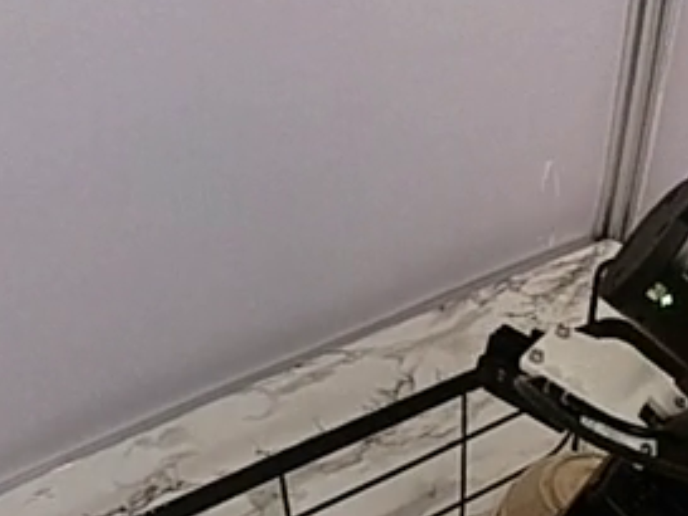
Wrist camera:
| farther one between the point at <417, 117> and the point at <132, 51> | the point at <417, 117> |
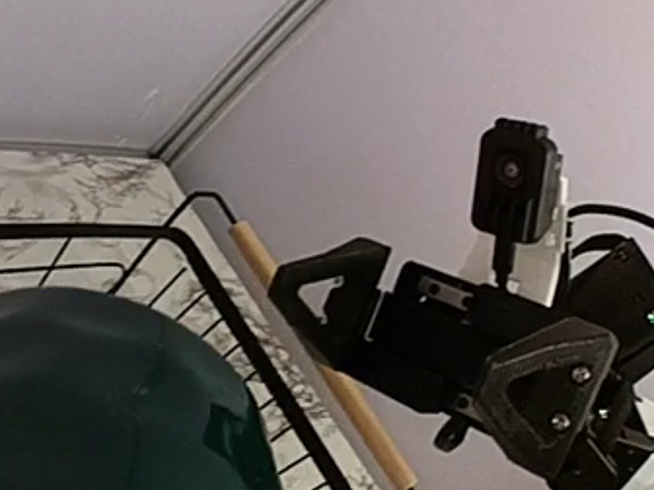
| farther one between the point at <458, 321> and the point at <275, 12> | the point at <275, 12> |
